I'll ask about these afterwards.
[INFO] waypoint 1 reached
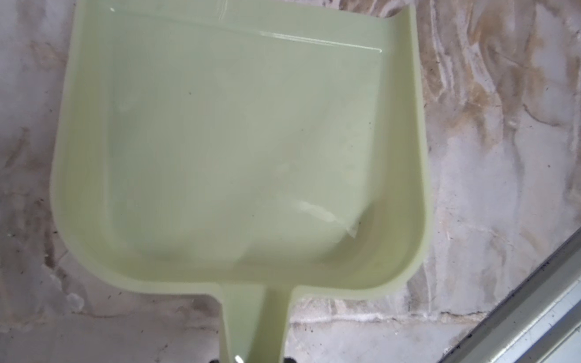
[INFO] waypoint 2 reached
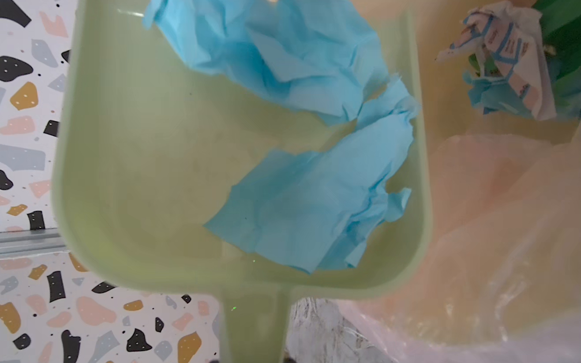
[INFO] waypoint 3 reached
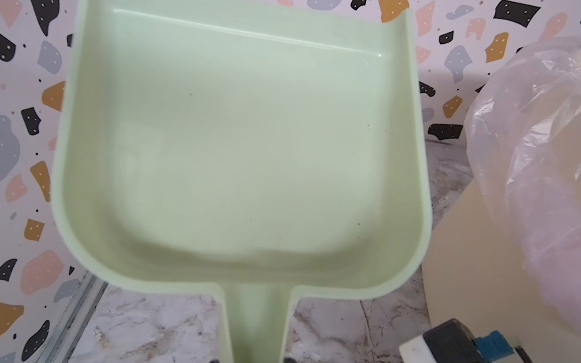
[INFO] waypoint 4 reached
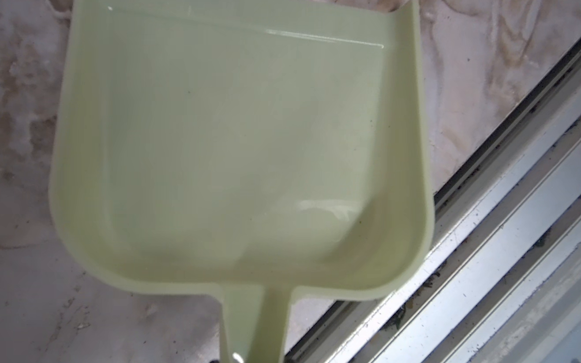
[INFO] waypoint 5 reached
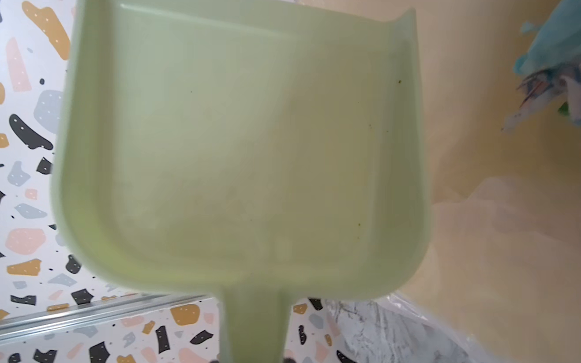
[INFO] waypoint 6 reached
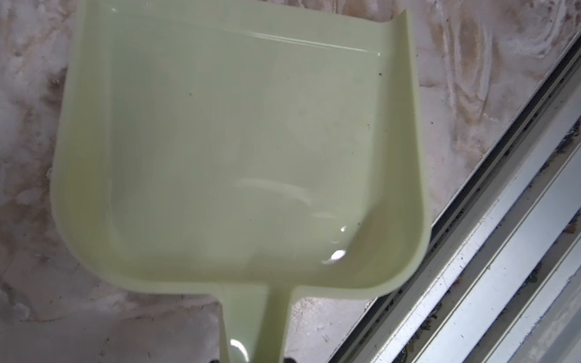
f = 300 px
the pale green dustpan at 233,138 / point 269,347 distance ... 7cm
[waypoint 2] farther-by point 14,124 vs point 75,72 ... 27cm
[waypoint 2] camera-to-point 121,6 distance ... 11cm
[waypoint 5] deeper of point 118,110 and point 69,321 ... Point 69,321
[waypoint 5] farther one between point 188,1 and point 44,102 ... Point 44,102
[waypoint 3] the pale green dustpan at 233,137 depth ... 13cm
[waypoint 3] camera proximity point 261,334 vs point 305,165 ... Point 261,334
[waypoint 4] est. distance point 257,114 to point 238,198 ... 3cm
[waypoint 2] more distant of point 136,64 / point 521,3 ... Point 521,3
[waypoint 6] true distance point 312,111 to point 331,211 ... 4cm
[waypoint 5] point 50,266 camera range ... 47cm
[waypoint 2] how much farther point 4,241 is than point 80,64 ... 35cm
